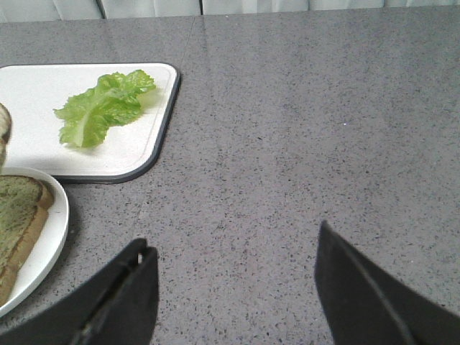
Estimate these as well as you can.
Operator: Where does the plate at x=47, y=249 sit, left or right, with respect to the gripper?
Robot: Left, that's it.
Operator: How far the fingers are from the thick bread slice at x=26, y=199?
Robot: It measures 306 mm.
Operator: Left of the end effector or right of it, where's the lettuce?
Robot: Left, I think.
